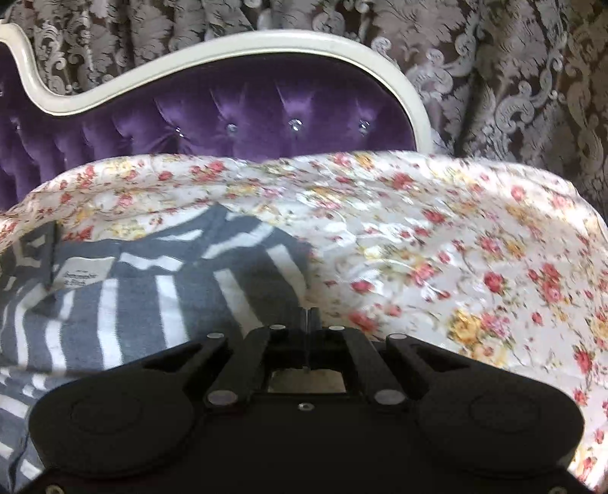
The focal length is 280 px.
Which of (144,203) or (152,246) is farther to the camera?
(144,203)

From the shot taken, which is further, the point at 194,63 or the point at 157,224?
the point at 194,63

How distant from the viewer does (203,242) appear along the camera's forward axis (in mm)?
221

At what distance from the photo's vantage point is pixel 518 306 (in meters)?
0.172

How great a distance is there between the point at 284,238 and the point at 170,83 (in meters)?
0.341

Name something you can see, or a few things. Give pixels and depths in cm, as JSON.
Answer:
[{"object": "patterned grey curtain", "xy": [513, 76], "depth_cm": 30.6}, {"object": "cardigan", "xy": [144, 289], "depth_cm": 16.5}]

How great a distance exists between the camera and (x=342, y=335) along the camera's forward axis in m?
0.096

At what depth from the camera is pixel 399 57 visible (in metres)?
0.363

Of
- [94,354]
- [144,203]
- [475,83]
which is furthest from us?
[475,83]

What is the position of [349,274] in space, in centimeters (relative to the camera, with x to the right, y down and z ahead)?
(3.0, 1.9, 20.3)

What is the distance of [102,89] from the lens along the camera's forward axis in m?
0.357

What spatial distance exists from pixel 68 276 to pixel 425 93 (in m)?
0.542

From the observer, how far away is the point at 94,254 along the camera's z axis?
0.702 ft

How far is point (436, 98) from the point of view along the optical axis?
0.397 meters

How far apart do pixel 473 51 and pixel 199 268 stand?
20.22 inches

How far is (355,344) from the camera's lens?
0.087 m

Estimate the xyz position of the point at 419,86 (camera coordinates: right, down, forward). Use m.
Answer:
(0.187, -0.269, 0.390)

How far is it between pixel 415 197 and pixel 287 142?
0.657 ft
